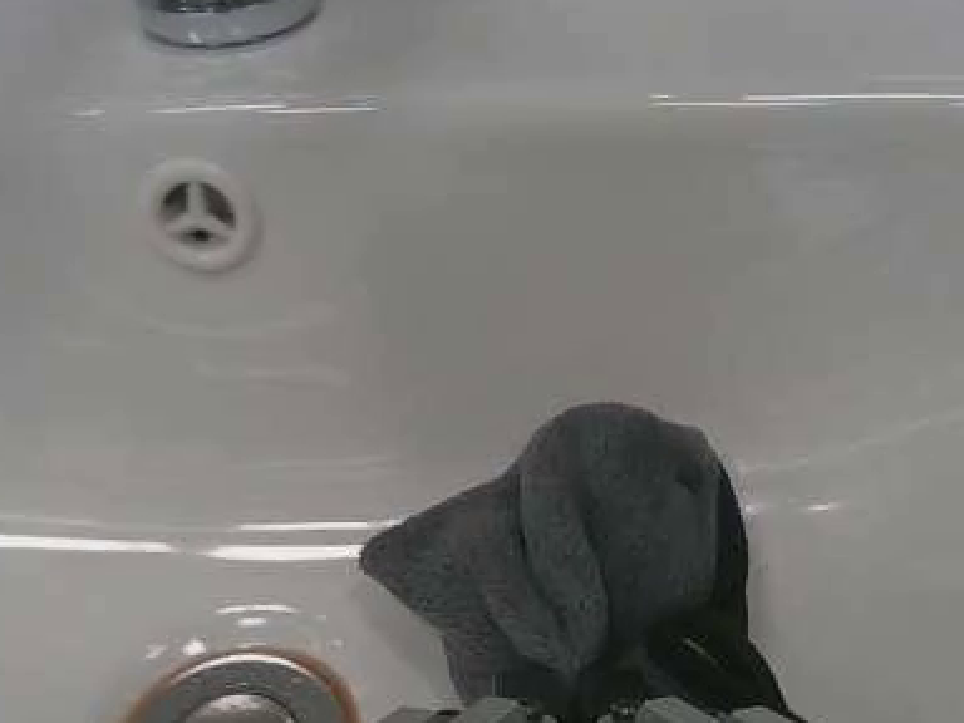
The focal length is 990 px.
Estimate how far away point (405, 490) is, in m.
0.26
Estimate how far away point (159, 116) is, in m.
0.23
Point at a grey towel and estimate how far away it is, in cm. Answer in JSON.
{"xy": [540, 568], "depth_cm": 20.9}
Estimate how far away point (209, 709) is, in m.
0.25
